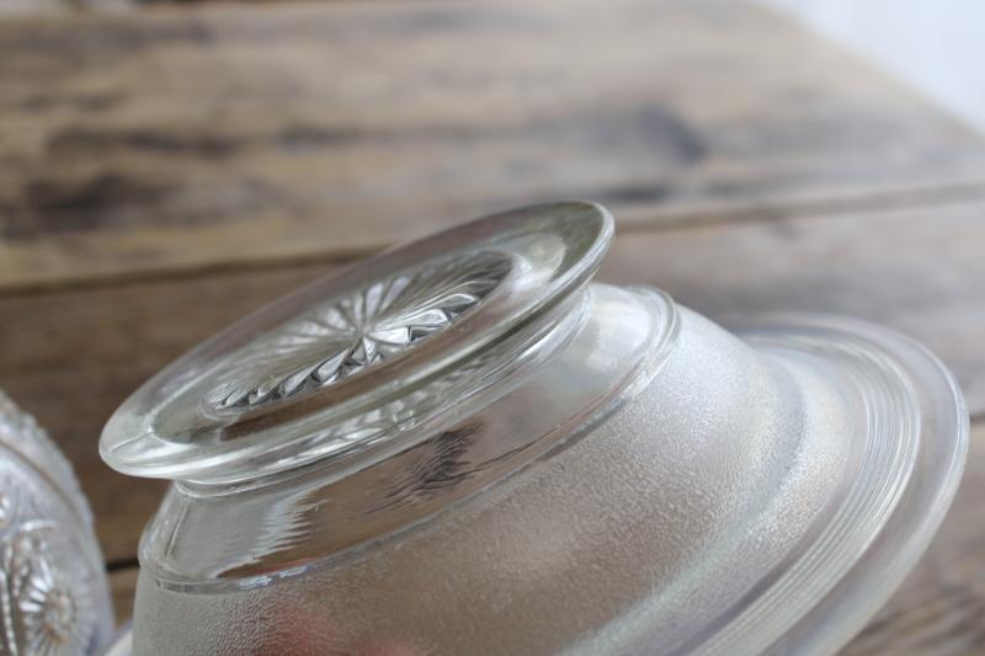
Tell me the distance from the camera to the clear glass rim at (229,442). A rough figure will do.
That's 25 cm.
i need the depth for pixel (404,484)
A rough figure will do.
About 25 cm.
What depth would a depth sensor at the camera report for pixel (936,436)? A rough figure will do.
About 27 cm.
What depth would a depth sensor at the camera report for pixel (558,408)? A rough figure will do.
Pixel (558,408) sits about 26 cm away.
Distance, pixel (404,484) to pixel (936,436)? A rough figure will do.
Close to 8 cm.
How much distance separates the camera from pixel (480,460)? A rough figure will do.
The depth is 25 cm.
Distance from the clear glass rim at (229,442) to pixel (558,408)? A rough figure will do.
I'd say 5 cm.
